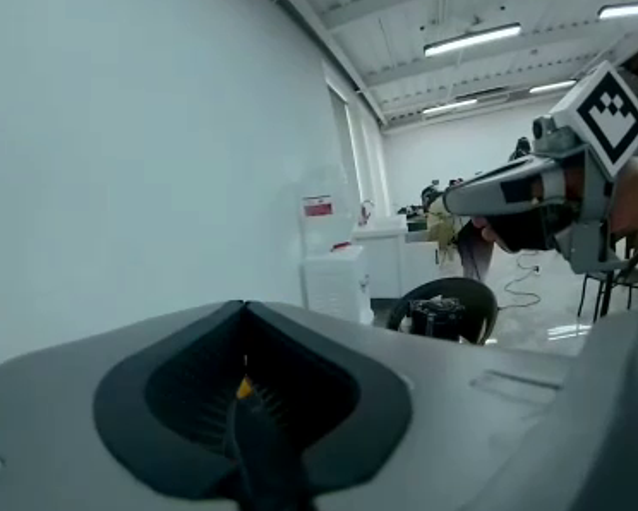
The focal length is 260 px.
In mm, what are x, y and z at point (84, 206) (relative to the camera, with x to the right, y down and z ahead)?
(-550, -84, 451)

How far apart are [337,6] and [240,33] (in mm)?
1501

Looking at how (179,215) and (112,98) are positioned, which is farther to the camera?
(179,215)

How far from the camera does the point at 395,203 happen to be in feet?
18.964

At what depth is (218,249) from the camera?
2.979ft

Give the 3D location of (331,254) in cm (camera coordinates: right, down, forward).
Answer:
(6.8, -0.4, 141.9)

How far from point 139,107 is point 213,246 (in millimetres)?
540

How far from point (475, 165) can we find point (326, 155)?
4.501 meters

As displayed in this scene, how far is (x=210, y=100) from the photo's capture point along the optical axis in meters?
0.829

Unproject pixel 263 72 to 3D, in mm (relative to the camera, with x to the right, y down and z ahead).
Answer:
(-278, -1031, 1202)

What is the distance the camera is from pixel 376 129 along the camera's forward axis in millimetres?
5038

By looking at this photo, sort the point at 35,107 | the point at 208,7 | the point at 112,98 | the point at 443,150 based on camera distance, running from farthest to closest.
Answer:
the point at 443,150
the point at 208,7
the point at 112,98
the point at 35,107

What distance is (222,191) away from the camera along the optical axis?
0.919m

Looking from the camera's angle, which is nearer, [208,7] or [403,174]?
[208,7]

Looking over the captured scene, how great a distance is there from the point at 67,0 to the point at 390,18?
302.9cm

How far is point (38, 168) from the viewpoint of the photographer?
0.332 meters

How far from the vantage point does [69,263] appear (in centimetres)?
43.1

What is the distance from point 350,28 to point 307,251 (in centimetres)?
255.2

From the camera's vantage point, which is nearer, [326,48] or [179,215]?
[179,215]

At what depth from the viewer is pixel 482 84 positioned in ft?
13.804

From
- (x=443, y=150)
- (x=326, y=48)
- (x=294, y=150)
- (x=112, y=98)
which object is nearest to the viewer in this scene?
(x=112, y=98)

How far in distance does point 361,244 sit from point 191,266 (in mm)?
1810

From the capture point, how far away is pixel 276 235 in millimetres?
1290
